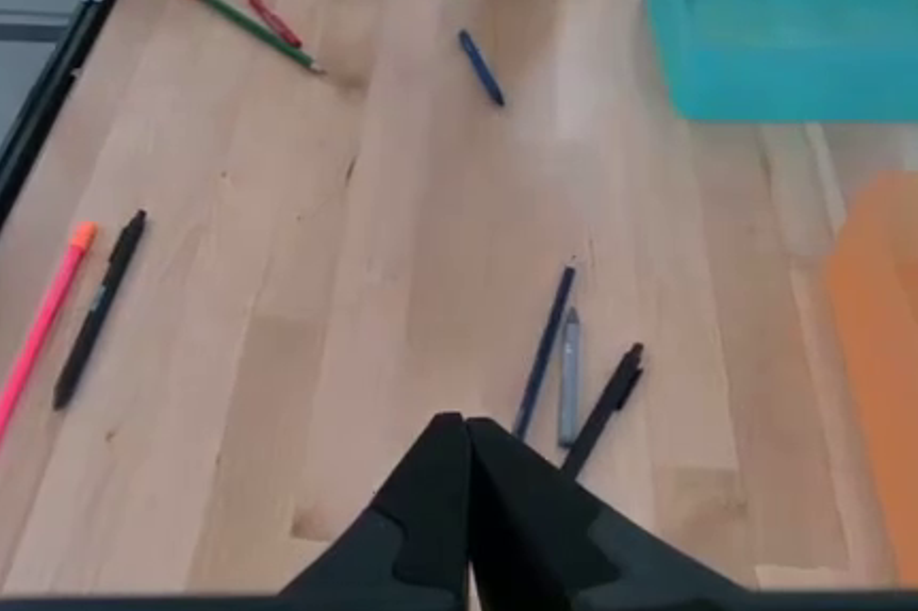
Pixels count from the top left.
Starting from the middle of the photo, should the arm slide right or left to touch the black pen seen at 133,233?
Left
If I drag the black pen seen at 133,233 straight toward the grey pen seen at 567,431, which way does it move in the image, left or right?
Right
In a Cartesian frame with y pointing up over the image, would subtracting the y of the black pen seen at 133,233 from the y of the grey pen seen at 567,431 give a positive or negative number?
Negative
